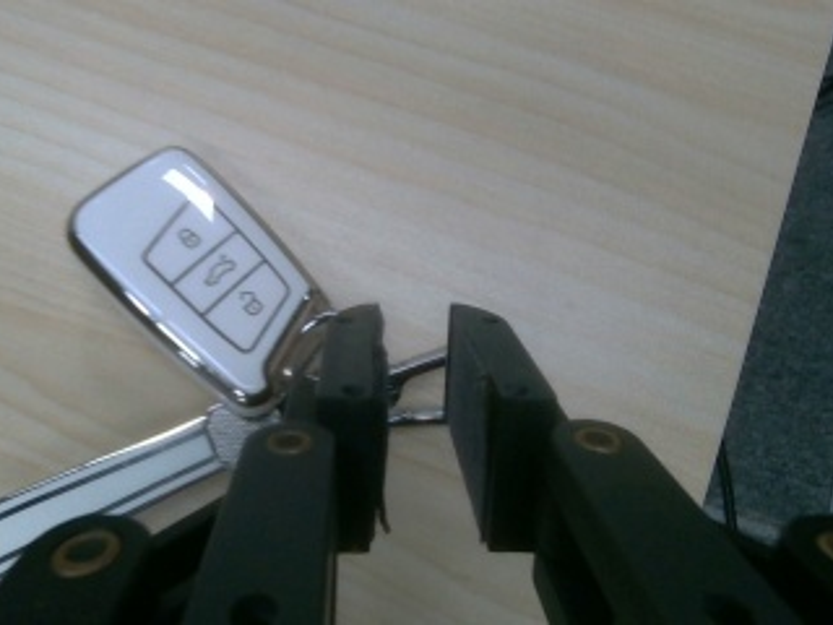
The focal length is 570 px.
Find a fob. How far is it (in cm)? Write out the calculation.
Location: (173, 240)
Edges: (113, 183), (297, 368)
Apparent span = √((297 − 113)² + (368 − 183)²) = 261 px
Physical span ≈ 6.0 cm
Distance from the camera = focal length × physical span / apparent span = 570 × 6.0 / 261 = 13.1 cm
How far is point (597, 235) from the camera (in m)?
0.14
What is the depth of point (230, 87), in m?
0.15
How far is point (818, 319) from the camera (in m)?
0.80
